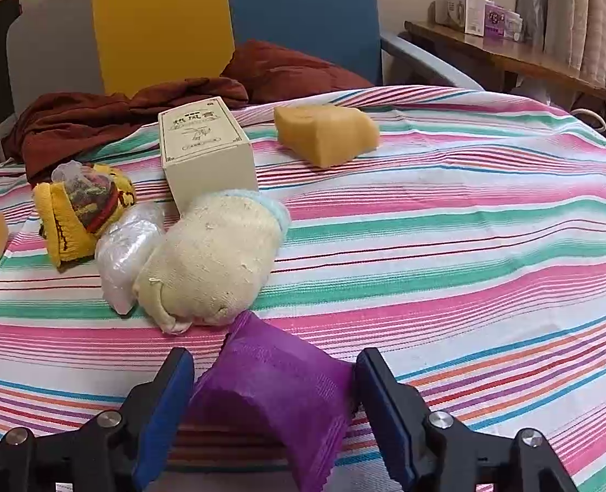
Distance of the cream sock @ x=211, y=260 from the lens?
About 0.130 m
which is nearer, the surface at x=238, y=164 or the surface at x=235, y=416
The surface at x=235, y=416
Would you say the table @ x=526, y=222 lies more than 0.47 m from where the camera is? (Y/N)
N
